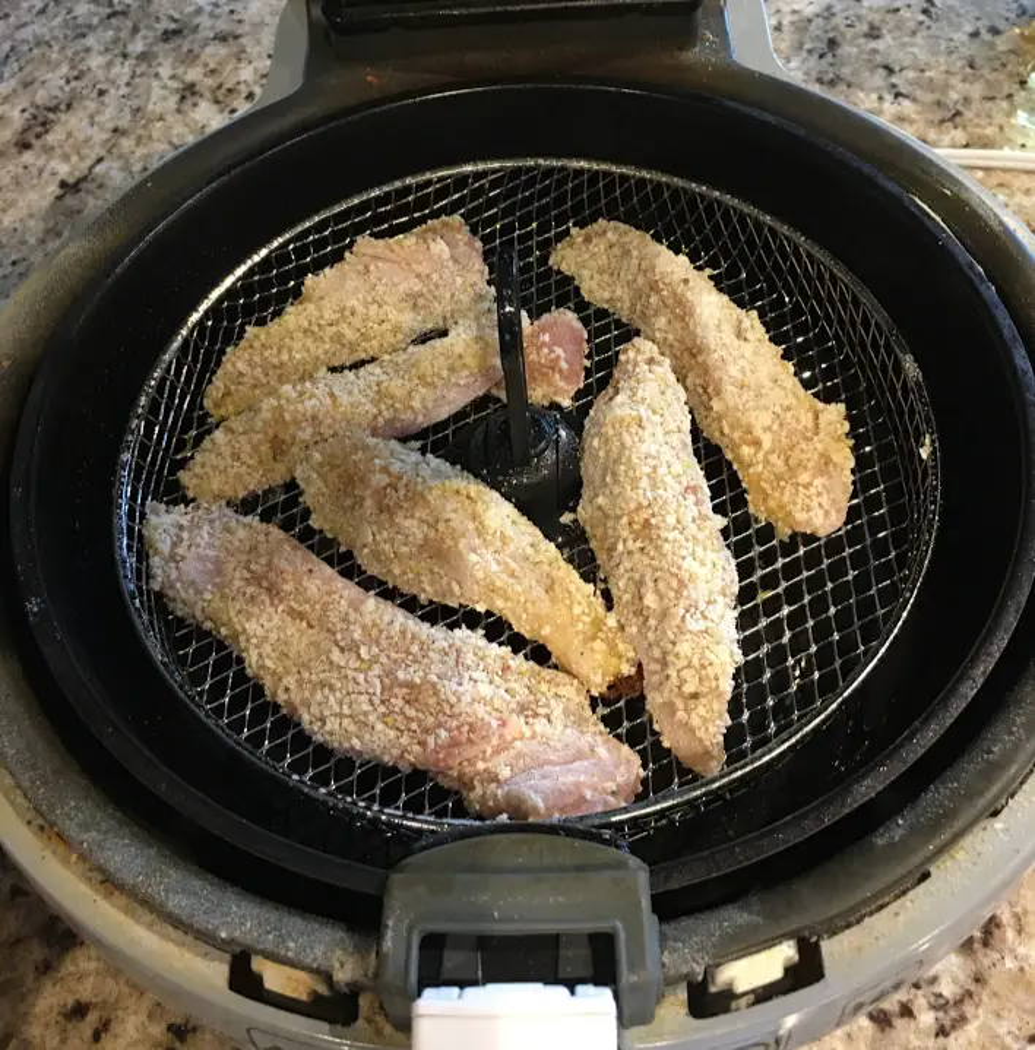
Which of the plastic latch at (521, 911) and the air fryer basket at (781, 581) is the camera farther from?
the air fryer basket
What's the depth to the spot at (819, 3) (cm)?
59.8 cm
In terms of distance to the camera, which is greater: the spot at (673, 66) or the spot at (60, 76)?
the spot at (60, 76)
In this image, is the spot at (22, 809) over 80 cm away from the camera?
no
